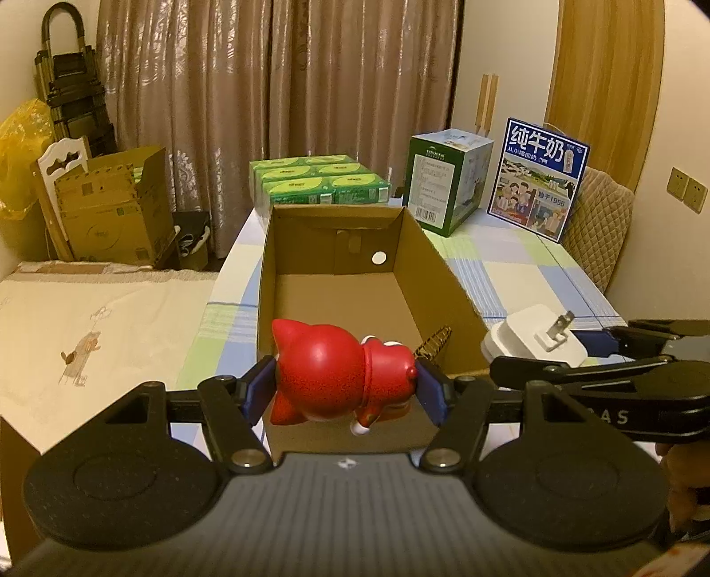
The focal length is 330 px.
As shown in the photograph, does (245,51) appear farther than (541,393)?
Yes

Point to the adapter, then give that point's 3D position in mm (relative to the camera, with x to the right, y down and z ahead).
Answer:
(535, 340), at (115, 35, 177)

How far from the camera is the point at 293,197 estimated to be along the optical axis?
611 millimetres

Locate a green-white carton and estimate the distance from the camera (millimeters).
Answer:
(448, 180), 650 millimeters

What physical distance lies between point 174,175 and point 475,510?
1915 mm

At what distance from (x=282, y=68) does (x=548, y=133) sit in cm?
114.6

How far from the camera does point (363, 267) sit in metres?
0.571

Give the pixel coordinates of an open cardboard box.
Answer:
[444,271]

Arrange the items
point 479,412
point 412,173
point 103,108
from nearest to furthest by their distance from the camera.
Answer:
point 479,412, point 412,173, point 103,108

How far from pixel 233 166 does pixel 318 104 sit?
0.546m

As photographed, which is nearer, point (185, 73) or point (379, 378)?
point (379, 378)

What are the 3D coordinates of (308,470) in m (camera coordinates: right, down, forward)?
(-0.007, 0.036, 0.057)

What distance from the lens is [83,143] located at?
101.4cm

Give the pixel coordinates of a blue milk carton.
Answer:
[539, 178]

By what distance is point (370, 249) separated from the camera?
1.808 ft

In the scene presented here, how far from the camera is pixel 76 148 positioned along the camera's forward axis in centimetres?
98.3

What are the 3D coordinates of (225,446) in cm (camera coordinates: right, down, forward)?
(-2.7, 3.6, 6.3)

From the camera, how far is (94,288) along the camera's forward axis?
0.887 m

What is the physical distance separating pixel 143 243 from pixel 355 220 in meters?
0.906

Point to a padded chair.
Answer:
(597, 231)

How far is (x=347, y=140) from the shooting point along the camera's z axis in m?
1.549

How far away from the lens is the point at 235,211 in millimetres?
1738
